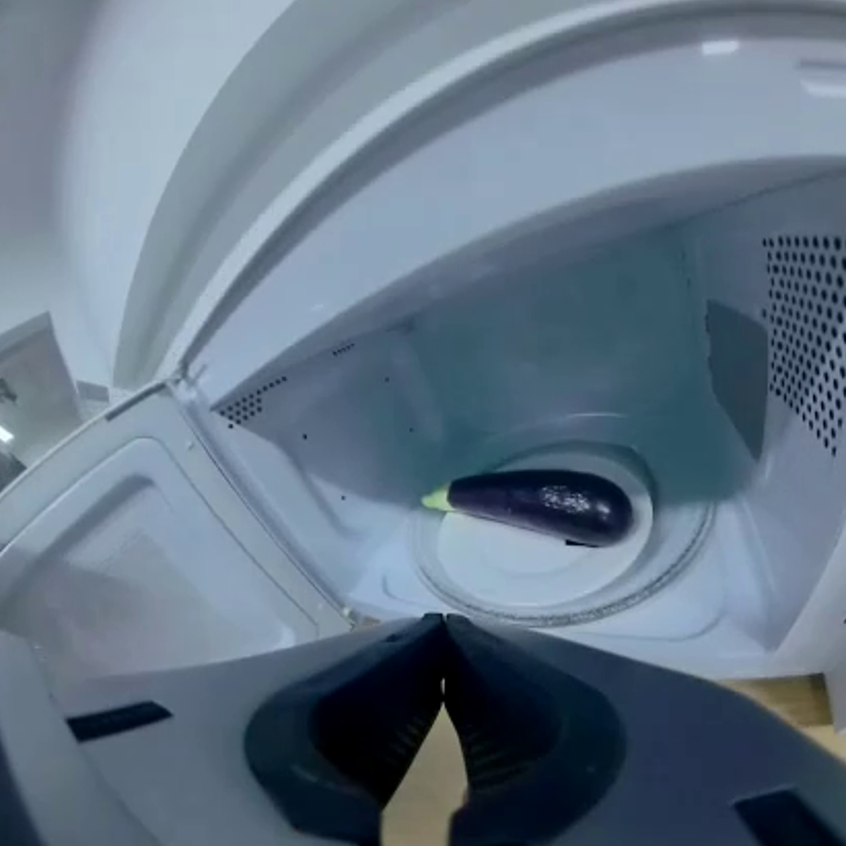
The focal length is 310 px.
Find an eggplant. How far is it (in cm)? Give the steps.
Location: (540, 505)
Edge pixels: (524, 529), (536, 471)
Apparent size = √((536 − 524)² + (529 − 471)²) = 59 px
Actual size ≈ 4.1 cm
Depth = focal length × actual size ÷ apparent size = 310 × 4.1 ÷ 59 = 21.5 cm
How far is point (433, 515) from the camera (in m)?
0.306
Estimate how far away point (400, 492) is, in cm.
32.5
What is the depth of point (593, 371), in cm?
29.1
